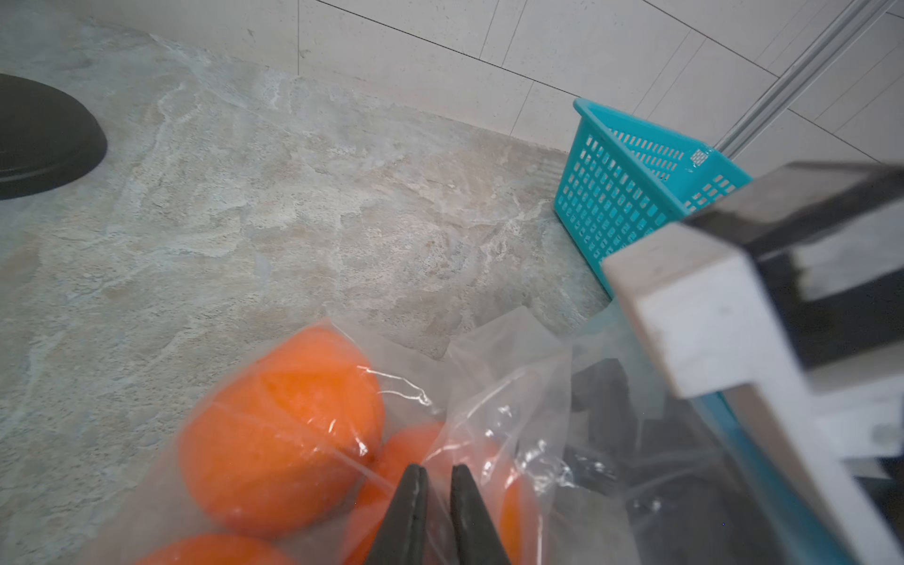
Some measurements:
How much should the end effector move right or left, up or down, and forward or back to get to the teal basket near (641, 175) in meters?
0.168 m right, 0.054 m up and 0.211 m forward in the gripper frame.
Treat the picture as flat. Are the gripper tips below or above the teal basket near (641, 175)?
The gripper tips appear below the teal basket near (641, 175) in the picture.
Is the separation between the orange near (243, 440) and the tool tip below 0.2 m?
yes
